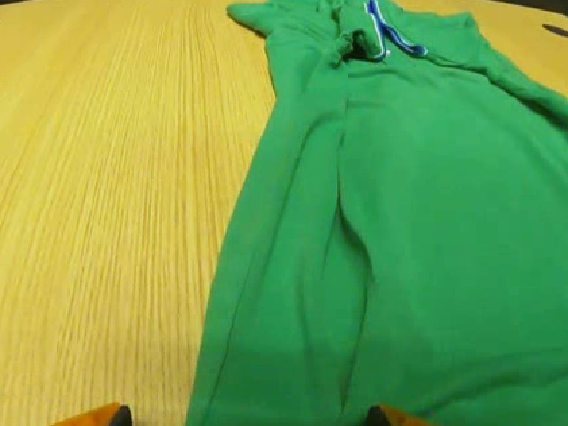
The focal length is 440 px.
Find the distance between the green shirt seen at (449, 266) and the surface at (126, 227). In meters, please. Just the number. 0.158
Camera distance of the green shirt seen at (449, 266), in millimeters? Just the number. 186
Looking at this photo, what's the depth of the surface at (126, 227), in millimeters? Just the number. 206
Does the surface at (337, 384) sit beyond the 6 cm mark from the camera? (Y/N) Y
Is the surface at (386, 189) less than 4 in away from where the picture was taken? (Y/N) N
